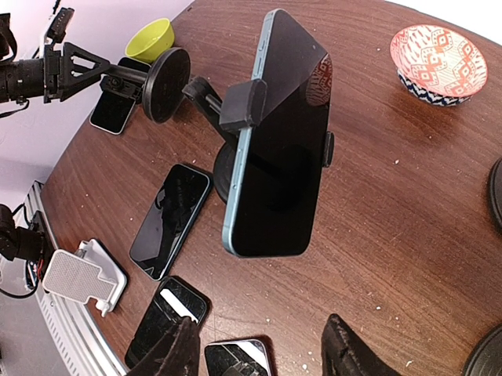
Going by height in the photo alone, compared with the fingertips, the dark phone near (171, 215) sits higher.
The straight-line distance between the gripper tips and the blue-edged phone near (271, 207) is 6.6 cm.
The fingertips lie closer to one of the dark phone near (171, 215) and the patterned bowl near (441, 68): the dark phone.
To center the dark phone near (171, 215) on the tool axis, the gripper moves 10.8 cm left and 7.7 cm down.
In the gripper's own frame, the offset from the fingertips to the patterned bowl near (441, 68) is 23.5 cm right, 12.1 cm up and 23.4 cm forward.
